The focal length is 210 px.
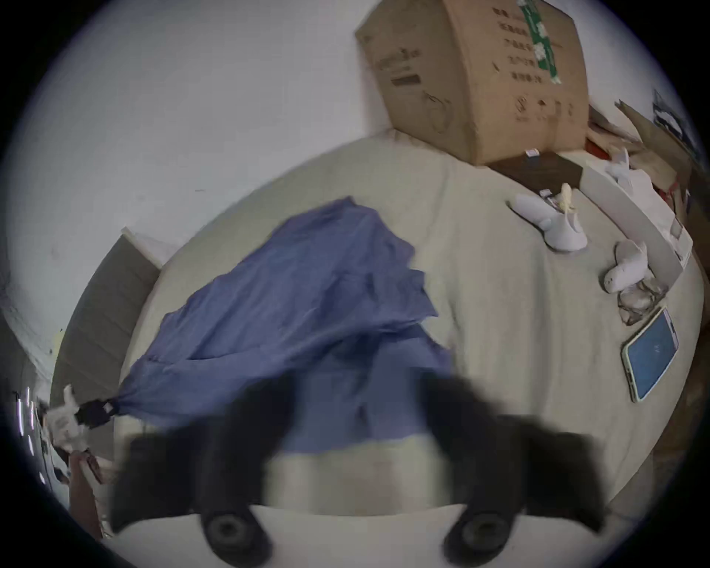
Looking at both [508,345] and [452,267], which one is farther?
[452,267]

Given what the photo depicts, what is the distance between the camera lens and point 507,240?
0.229 metres

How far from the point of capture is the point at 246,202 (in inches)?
30.60

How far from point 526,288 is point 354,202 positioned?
327 mm

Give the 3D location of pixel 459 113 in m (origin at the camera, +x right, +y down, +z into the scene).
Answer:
(0.222, -0.363, 0.312)

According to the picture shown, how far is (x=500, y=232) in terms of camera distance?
0.790ft

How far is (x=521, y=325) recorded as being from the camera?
166mm

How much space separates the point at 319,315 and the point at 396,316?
3.74 inches

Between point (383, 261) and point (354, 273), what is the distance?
4.0 cm

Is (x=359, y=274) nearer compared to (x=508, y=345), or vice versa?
(x=508, y=345)

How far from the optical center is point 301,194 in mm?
550

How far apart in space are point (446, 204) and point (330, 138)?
0.717 meters

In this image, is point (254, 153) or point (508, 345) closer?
point (508, 345)

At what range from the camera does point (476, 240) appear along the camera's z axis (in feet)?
0.813

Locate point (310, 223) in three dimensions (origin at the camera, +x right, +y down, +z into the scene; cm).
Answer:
(-8.5, -11.6, 38.7)

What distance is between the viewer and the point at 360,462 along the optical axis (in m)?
0.143

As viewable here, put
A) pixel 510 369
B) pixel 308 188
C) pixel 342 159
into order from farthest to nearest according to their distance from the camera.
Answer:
pixel 342 159 → pixel 308 188 → pixel 510 369

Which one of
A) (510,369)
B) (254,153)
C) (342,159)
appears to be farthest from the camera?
(254,153)

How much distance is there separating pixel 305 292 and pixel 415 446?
222 mm

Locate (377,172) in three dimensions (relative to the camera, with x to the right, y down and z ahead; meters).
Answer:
(0.055, -0.275, 0.470)

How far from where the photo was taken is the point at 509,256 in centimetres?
21.5

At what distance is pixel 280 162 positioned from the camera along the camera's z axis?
2.592ft

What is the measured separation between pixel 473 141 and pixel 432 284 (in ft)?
1.166
